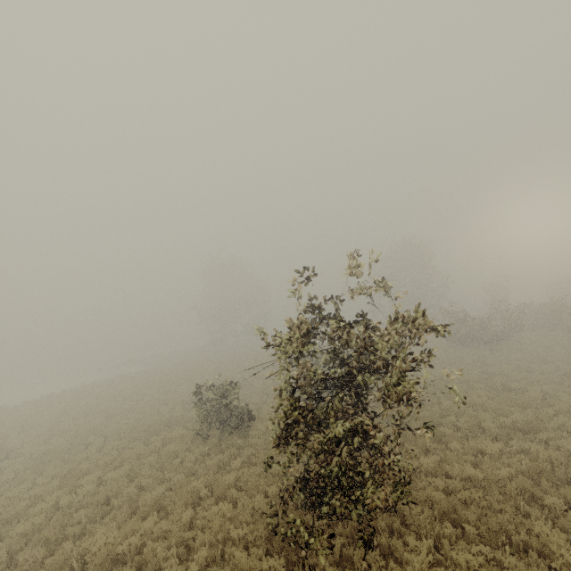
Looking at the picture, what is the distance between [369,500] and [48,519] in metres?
10.5

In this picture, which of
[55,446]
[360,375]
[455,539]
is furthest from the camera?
[55,446]

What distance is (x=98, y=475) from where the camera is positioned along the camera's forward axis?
1241 cm

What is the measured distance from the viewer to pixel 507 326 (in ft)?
93.1

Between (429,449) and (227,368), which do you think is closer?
(429,449)

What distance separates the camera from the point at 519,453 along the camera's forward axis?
10.2 m

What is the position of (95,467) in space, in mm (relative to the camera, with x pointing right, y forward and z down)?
(-8168, 12242, 7824)

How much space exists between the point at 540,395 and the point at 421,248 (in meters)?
29.3

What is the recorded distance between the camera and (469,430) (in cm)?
1191

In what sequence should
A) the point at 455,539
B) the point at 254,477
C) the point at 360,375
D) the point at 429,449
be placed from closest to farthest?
1. the point at 360,375
2. the point at 455,539
3. the point at 254,477
4. the point at 429,449

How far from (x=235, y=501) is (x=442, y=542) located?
609cm

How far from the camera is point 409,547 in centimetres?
659

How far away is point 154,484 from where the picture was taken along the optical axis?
410 inches

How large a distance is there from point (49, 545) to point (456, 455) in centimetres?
1314

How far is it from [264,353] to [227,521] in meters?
34.2

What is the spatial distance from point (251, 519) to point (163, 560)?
2.33m

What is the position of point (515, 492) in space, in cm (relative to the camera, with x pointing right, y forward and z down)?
(616, 766, 557)

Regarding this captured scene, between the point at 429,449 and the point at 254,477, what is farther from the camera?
the point at 429,449
